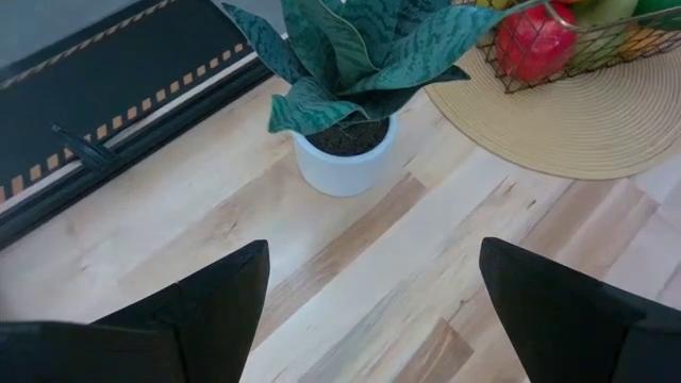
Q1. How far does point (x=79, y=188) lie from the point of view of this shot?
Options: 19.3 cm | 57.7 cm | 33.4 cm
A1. 33.4 cm

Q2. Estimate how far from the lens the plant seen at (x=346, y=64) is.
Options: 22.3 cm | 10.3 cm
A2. 22.3 cm

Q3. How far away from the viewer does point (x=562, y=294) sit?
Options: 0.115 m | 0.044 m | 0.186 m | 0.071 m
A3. 0.071 m

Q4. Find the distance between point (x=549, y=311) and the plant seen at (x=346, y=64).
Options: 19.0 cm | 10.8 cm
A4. 19.0 cm

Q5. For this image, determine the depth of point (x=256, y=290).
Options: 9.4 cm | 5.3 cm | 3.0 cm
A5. 9.4 cm

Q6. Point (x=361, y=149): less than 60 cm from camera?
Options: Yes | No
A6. Yes

